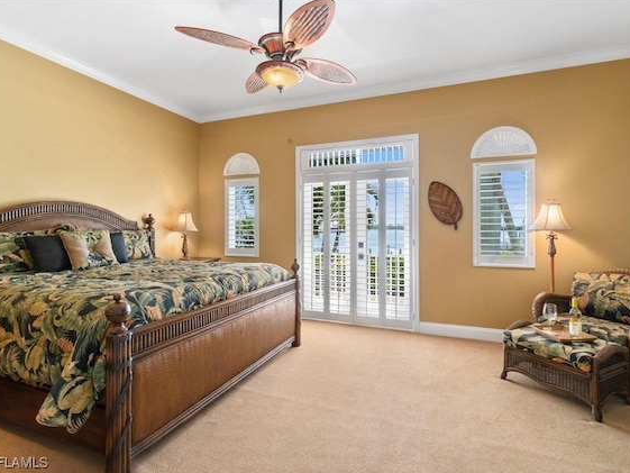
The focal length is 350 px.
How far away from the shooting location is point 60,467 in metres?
1.93

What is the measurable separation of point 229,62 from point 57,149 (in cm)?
204

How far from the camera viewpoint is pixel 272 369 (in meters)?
3.19

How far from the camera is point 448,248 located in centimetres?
406

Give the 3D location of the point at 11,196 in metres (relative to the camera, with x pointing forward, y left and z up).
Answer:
(3.44, 2.88, 0.38)

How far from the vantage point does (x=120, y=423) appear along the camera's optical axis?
1.76 metres

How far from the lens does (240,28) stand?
3.15 meters

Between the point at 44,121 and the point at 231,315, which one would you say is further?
the point at 44,121

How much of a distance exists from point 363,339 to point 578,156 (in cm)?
301

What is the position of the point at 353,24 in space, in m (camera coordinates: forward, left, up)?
(3.05, -0.34, 1.87)

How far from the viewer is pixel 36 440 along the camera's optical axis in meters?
2.16

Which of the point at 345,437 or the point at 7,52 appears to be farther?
the point at 7,52

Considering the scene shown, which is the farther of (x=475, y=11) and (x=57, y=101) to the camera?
(x=57, y=101)

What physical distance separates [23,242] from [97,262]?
60cm

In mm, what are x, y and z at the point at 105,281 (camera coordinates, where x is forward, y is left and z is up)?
(2575, 1508, -324)

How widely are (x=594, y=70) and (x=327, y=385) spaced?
4061 millimetres

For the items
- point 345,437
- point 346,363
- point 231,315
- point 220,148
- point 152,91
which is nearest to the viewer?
point 345,437

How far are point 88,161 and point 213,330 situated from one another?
2.91 m

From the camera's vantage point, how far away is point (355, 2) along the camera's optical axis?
9.02ft

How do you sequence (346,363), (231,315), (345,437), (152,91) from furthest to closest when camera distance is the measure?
1. (152,91)
2. (346,363)
3. (231,315)
4. (345,437)

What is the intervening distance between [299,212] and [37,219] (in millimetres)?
2857

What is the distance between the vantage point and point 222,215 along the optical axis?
18.1 feet

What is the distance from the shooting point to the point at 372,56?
3.61 meters
